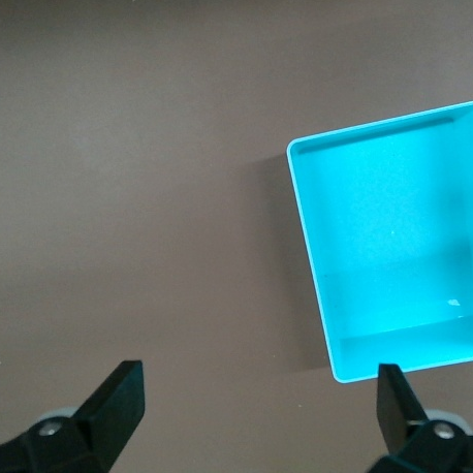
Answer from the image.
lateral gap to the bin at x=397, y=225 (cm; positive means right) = 16.8
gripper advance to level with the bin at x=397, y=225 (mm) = 415
